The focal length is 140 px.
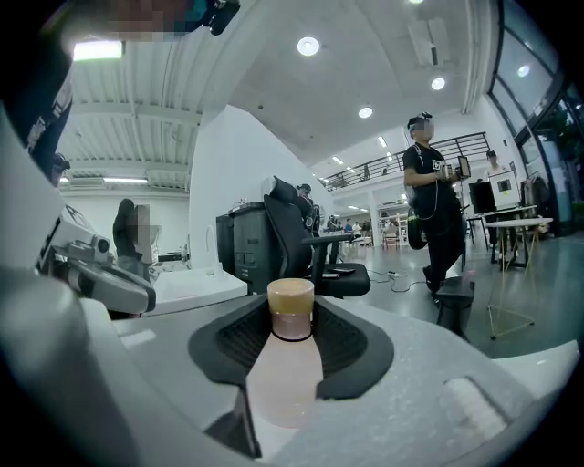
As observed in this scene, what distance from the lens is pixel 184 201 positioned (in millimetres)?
3384

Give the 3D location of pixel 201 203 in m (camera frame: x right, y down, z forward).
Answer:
(-0.839, -0.247, 1.134)

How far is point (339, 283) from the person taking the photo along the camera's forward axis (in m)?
0.66

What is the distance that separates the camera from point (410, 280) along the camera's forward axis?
4.588 ft

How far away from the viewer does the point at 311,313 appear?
3.42 inches

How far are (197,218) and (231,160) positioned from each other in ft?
4.78

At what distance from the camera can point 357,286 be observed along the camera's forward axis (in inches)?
24.61

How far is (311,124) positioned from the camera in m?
4.49

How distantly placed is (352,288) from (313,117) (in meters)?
5.68

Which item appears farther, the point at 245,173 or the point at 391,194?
the point at 391,194

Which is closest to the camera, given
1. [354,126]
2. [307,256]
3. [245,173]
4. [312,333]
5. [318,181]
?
[312,333]

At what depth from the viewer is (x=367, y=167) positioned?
4767mm

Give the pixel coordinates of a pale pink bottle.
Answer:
(285, 370)

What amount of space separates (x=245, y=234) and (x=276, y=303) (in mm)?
1129

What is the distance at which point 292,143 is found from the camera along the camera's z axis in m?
5.56

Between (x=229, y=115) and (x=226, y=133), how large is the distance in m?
0.55

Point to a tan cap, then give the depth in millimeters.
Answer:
(290, 297), 82 millimeters

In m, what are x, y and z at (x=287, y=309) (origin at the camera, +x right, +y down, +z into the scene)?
(-0.003, 0.051, 0.082)
